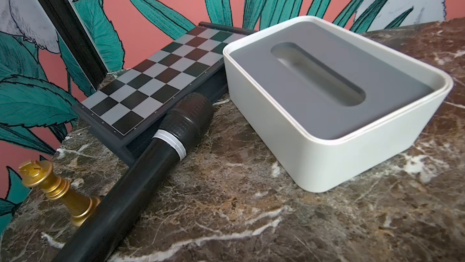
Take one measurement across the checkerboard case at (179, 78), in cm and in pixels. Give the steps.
Physical size ≈ 24.5 cm
Opposite edges: (98, 138), (245, 30)
Apparent size = √((245 - 98)² + (138 - 30)²) = 182 px
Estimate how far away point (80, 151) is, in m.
0.280
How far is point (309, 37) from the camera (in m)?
0.241
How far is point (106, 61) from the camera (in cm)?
43.9
